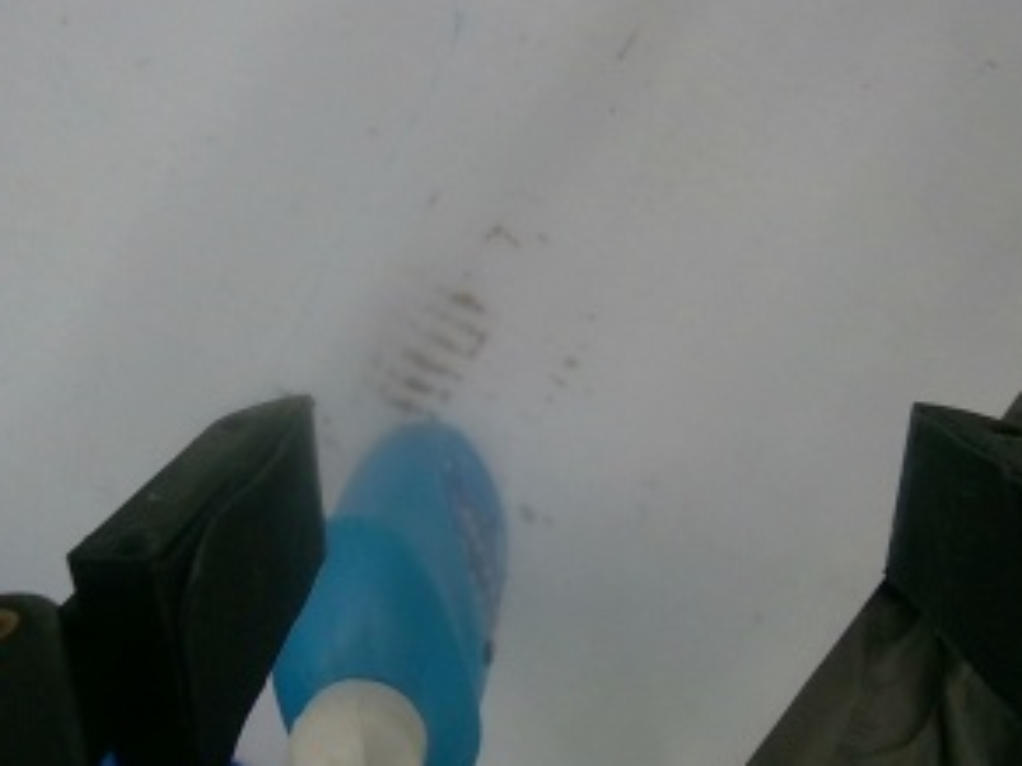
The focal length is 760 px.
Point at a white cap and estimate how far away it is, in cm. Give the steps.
Pixel: (355, 746)
Edges: (288, 743), (425, 743)
Size in the image = 425 - 288 = 137 px
Actual size: about 3.2 cm
Distance from the camera = focal length * actual size / size in the image = 760 * 3.2 / 137 = 17.8 cm
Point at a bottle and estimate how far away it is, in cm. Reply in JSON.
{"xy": [386, 652], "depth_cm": 19.4}
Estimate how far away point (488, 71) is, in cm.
33.0
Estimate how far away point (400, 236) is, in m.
0.342
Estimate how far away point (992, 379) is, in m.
0.349
